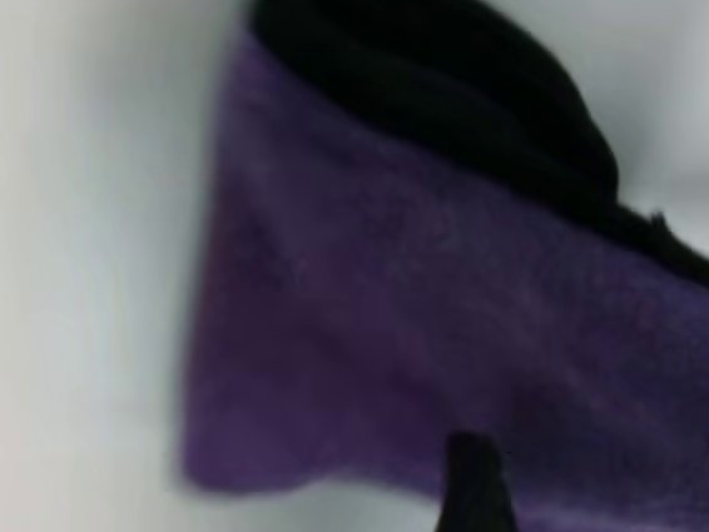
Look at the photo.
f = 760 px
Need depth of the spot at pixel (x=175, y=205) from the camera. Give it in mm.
180 mm
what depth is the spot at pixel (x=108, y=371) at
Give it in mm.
202 mm
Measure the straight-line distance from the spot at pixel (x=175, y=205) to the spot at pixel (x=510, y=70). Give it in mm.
82 mm
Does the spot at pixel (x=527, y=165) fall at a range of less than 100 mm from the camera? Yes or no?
no
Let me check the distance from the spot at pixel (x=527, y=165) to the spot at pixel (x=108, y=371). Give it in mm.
120 mm
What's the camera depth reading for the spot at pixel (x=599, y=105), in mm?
194 mm
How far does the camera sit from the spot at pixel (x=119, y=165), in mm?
171 mm
